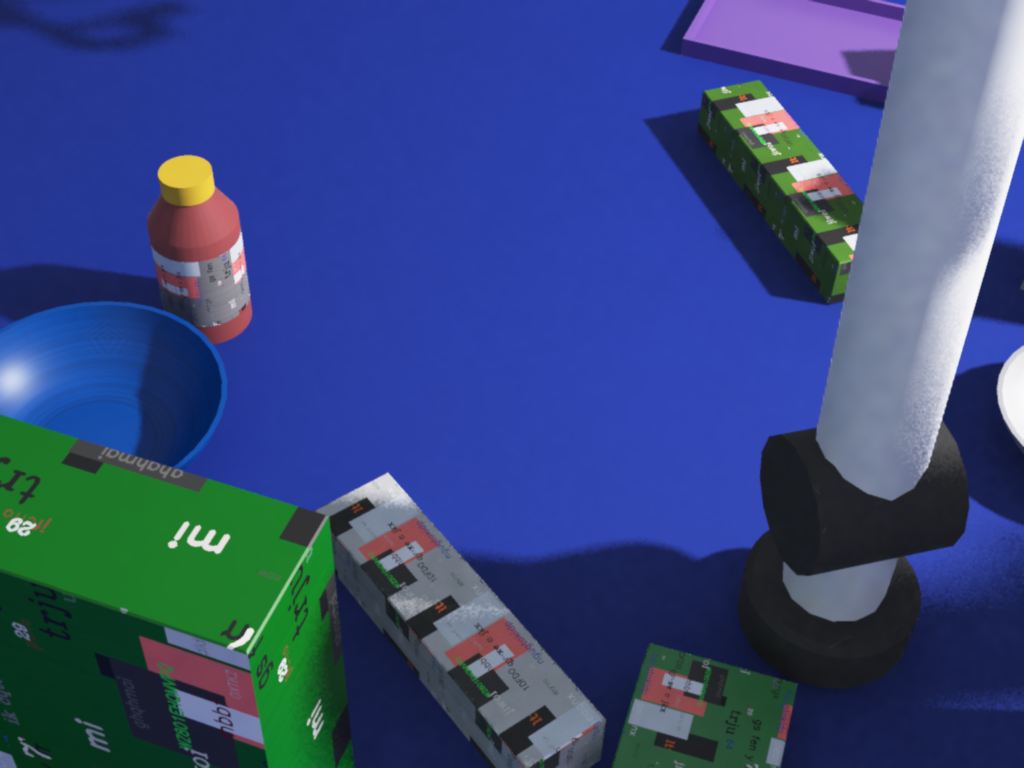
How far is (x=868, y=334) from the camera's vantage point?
1.940 ft

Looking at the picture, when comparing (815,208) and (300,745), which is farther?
(815,208)

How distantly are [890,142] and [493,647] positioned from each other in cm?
30.2

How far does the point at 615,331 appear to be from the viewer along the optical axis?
0.899 meters

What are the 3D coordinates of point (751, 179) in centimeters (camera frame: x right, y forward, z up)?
(16.2, 98.3, 13.9)

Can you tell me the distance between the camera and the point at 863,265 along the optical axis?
1.899 feet

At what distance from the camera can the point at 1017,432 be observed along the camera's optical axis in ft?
2.636

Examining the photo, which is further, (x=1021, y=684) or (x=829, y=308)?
(x=829, y=308)

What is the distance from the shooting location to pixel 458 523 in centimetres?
79.0

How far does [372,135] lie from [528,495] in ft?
1.146

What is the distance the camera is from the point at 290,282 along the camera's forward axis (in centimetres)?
92.3

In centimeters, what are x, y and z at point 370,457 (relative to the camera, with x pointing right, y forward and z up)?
(-8.0, 82.1, -4.2)

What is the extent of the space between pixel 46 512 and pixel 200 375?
322mm

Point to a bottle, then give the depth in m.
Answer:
(199,251), 0.829 m

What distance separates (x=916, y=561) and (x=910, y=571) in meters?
0.051

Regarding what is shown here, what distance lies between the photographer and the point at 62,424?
2.714ft

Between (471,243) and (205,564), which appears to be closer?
(205,564)

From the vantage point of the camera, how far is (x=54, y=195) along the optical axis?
97.8 cm
